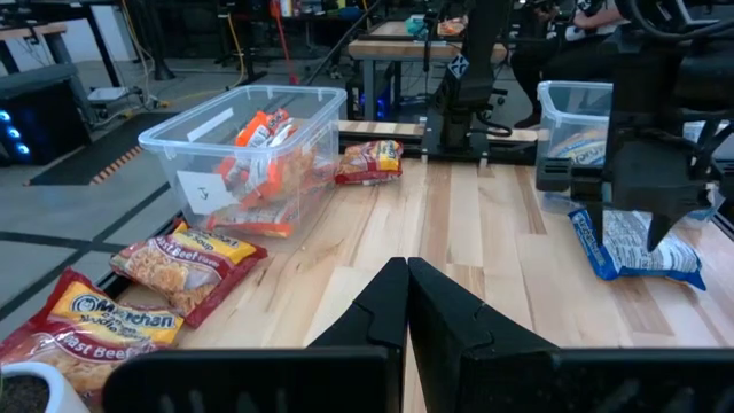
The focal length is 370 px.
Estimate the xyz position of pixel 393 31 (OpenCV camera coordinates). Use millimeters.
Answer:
(147, -1132, 2349)

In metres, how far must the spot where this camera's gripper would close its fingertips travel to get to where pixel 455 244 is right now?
0.41

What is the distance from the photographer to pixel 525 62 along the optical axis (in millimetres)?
2089

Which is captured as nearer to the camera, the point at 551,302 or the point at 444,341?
the point at 444,341

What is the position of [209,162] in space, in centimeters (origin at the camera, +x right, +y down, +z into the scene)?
(-18.8, -5.5, 43.1)

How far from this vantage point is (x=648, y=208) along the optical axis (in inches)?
12.11

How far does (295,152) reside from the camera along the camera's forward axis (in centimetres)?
46.3

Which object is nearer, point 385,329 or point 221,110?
point 385,329

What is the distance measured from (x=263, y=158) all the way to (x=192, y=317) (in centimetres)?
18.5

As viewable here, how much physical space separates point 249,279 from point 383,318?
415 millimetres

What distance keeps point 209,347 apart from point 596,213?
1.378ft

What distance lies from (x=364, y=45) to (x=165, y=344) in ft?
6.89

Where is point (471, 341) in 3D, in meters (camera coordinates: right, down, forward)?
(0.016, 0.021, 0.060)

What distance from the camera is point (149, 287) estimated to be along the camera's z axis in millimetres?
413

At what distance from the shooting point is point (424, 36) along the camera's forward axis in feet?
6.91

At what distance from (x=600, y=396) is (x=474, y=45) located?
2.024 ft

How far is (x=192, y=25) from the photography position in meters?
5.18

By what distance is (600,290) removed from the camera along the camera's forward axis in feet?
1.39

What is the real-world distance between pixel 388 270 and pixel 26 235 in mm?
2961

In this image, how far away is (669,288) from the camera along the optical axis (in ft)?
1.39

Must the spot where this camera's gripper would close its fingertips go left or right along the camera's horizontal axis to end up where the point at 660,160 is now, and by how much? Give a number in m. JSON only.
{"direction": "right", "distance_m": 0.233}

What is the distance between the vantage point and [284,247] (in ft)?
1.65

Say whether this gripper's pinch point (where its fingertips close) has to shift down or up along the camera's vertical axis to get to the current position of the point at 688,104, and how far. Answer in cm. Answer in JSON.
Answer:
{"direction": "up", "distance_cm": 10.1}

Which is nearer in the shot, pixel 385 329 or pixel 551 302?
pixel 385 329

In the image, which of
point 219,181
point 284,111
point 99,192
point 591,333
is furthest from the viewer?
point 99,192

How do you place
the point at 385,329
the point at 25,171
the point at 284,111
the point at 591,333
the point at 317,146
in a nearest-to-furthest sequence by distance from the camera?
the point at 385,329 → the point at 591,333 → the point at 317,146 → the point at 284,111 → the point at 25,171

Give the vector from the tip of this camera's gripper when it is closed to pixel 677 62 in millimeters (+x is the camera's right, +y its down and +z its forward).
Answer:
(231, -135, 179)
